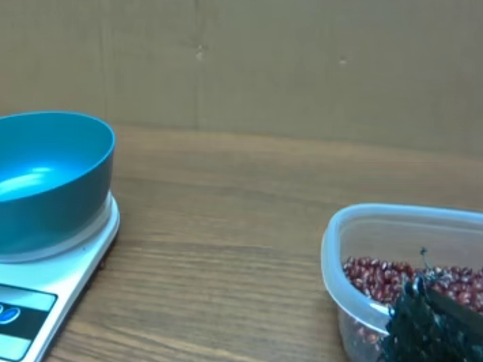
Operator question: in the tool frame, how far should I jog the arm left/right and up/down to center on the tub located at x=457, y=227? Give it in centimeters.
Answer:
To center the tub located at x=457, y=227 on the tool axis, the gripper moves 19.6 centimeters to the right and 11.5 centimeters down.
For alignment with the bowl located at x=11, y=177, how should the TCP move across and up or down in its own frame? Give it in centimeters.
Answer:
To line the gripper up with the bowl located at x=11, y=177 in its own frame, it should move 17.0 centimeters to the left and 14.3 centimeters down.
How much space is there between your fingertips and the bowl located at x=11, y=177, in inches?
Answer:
About 15.0 inches from the bowl located at x=11, y=177.
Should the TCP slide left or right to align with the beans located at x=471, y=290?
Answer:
Right, as far as I can tell.
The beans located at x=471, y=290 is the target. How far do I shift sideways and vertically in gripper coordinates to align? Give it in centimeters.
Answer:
Shift 19.2 centimeters to the right and 14.1 centimeters down.
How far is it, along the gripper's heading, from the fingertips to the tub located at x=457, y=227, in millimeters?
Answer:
Approx. 189 millimeters.
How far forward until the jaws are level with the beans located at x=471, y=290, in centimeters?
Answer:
Close to 15.4 centimeters.
